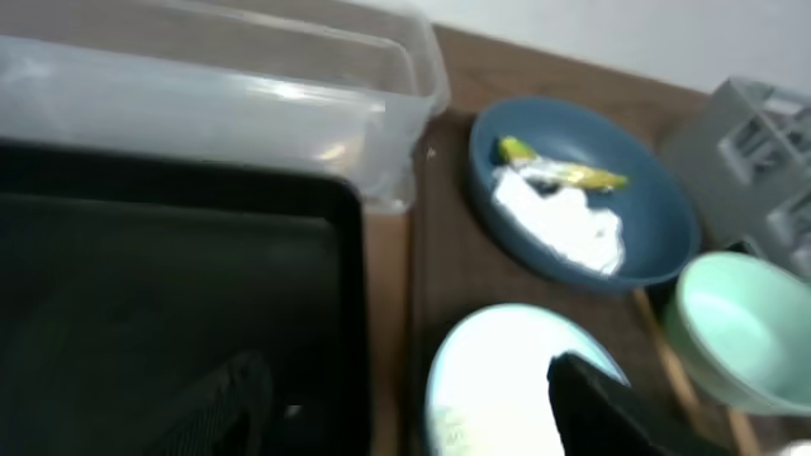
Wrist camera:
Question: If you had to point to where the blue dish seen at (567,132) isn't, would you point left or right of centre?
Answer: left

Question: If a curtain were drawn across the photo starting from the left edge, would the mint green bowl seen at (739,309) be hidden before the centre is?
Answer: no

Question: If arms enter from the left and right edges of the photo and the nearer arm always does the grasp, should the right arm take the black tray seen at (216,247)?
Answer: no

